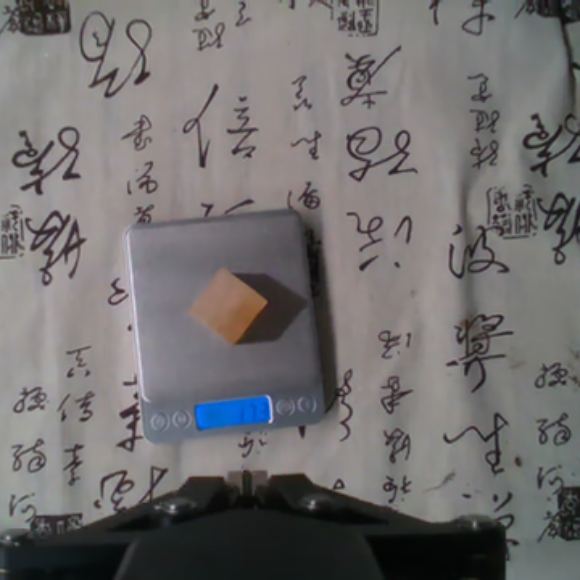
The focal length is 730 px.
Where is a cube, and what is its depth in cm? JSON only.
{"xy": [231, 306], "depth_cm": 38.2}
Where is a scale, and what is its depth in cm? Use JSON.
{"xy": [163, 282], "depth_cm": 41.4}
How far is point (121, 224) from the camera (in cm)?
42.7
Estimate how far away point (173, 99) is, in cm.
43.4
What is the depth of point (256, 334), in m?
0.41
